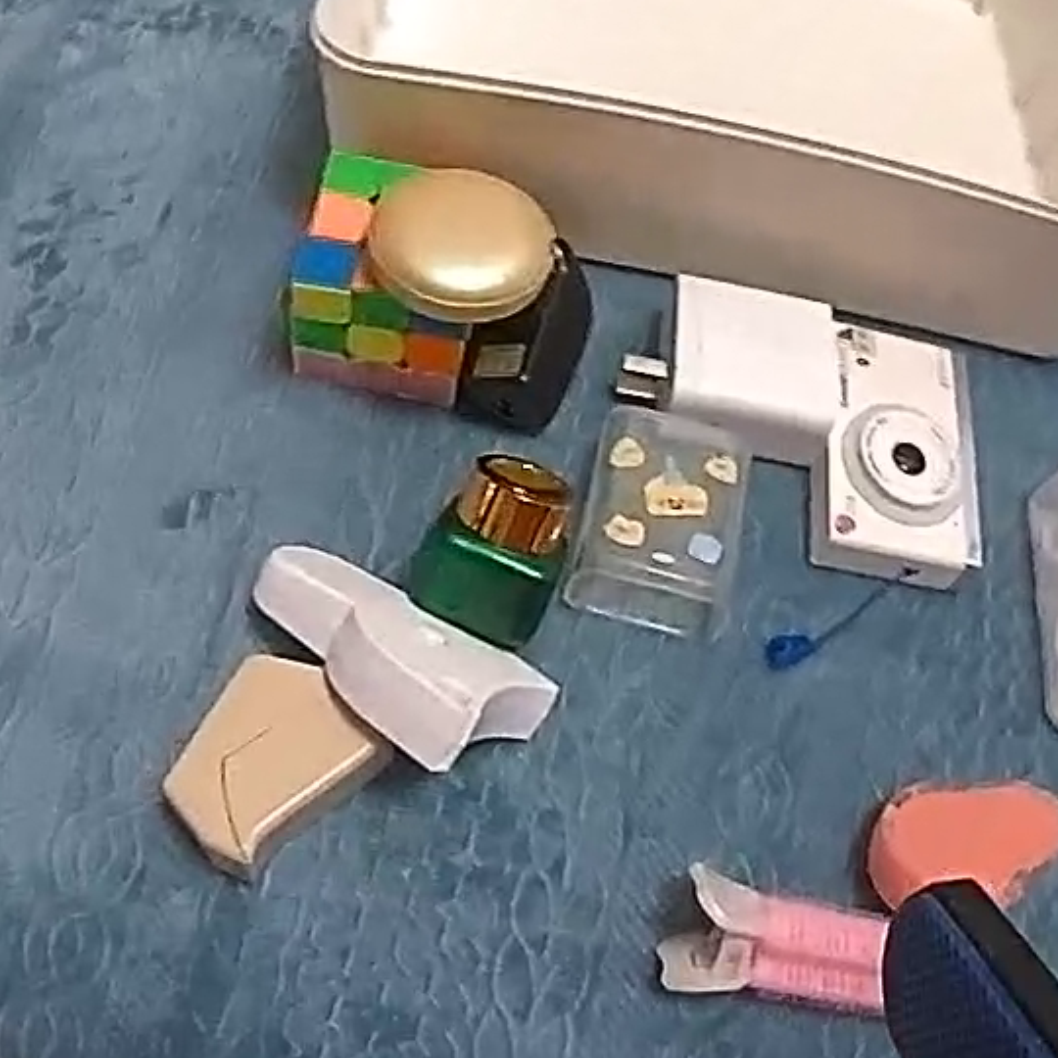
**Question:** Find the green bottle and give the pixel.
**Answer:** column 496, row 553

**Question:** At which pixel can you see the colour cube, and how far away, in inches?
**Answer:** column 349, row 288, 13.7 inches

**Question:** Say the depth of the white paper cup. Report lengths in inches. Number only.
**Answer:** no white paper cup in view

